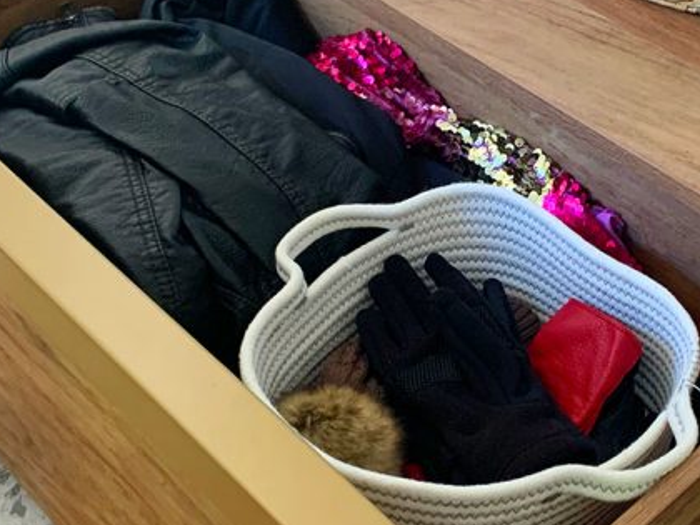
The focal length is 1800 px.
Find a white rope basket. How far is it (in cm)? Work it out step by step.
Location: (537, 274)
Edges: (319, 214), (629, 500)
Size in pixels = √((629 - 319)² + (500 - 214)²) = 422 px
True size ≈ 27.0 cm
Depth = focal length · true size / size in pixels = 1800 · 27.0 / 422 = 115.2 cm
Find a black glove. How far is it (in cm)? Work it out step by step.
Location: (464, 377)
Edges: (382, 272), (537, 470)
Size in pixels = √((537 - 382)² + (470 - 272)²) = 251 px
True size ≈ 16.3 cm
Depth = focal length · true size / size in pixels = 1800 · 16.3 / 251 = 116.9 cm
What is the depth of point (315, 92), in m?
1.291
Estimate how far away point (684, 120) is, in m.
1.178
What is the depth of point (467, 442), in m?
1.121
